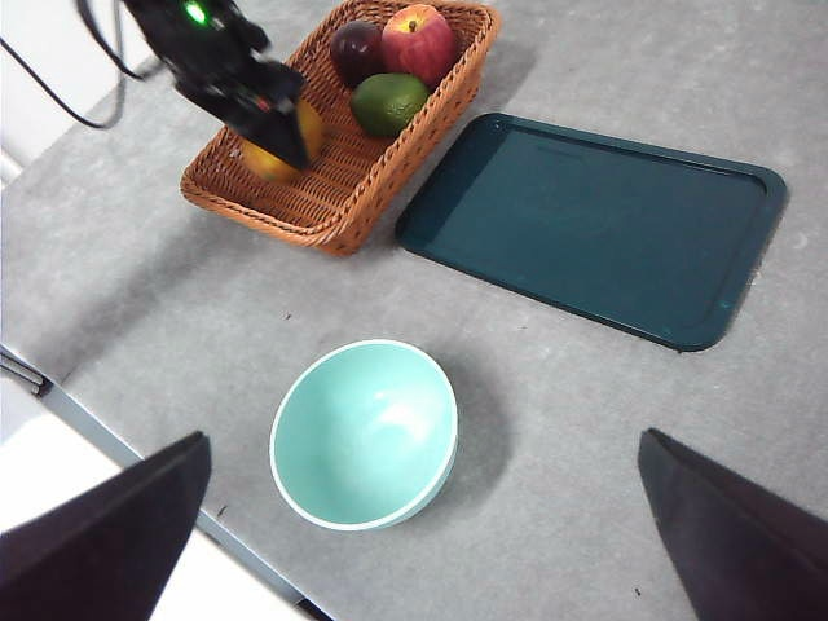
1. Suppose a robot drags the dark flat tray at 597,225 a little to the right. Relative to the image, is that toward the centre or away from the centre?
away from the centre
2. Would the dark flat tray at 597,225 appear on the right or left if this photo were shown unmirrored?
right
